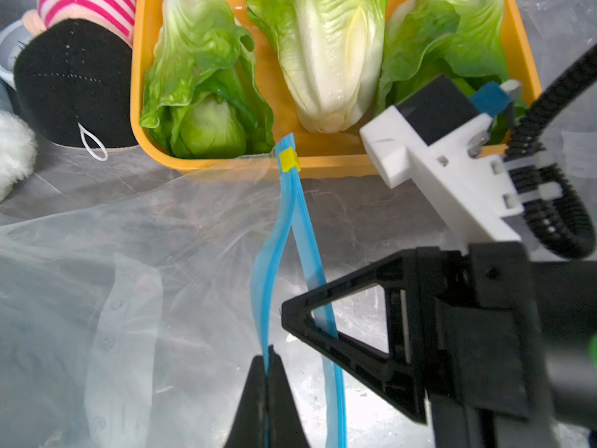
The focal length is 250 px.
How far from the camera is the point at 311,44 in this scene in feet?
0.713

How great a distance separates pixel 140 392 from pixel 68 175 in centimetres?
22.5

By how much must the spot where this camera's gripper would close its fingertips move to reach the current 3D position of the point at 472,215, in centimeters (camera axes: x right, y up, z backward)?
(8.1, 5.4, -1.7)

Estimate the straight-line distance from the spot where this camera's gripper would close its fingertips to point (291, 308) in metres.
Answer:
0.050

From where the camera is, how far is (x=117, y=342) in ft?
0.717

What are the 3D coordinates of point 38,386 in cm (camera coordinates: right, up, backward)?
(-23.9, -14.0, -20.2)

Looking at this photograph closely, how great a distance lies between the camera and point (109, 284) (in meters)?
0.229

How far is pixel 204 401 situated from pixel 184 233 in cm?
14.9

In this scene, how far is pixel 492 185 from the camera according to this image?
0.115m

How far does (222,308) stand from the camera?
23.7 centimetres

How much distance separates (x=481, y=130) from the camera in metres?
0.122

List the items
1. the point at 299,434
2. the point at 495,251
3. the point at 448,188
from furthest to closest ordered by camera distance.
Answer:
the point at 448,188 → the point at 495,251 → the point at 299,434

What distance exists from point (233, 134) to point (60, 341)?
0.803ft

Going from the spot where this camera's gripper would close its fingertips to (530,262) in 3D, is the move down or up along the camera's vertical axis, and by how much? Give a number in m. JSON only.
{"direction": "up", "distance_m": 0.039}

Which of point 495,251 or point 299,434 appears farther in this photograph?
point 495,251

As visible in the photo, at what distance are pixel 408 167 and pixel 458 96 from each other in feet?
0.121

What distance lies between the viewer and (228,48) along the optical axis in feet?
0.561

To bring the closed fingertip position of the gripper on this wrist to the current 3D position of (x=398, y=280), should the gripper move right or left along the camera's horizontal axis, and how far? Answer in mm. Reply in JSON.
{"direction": "right", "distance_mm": 53}

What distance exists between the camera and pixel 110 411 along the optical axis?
0.206 meters

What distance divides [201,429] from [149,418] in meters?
0.048

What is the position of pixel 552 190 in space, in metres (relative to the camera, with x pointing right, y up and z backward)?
(0.097, 0.012, -0.109)

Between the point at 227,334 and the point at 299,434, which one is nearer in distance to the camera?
the point at 299,434

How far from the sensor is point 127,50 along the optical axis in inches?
8.05

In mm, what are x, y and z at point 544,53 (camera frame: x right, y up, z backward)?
(296, 194, -342)

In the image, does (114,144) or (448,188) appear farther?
(114,144)

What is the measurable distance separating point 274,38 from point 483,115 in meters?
0.208

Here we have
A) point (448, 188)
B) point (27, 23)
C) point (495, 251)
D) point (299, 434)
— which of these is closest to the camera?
point (299, 434)
